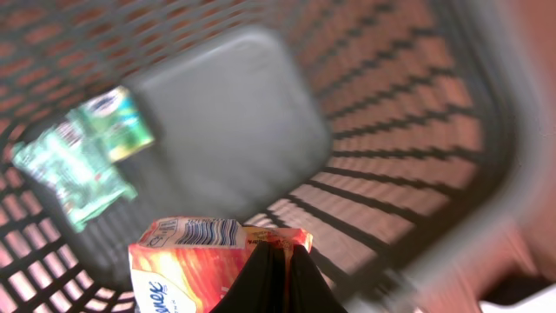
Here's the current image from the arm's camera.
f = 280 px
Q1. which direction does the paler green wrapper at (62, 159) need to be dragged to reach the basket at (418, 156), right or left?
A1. right

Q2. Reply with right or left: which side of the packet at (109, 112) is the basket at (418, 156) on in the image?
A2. right

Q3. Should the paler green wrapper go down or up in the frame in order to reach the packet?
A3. up

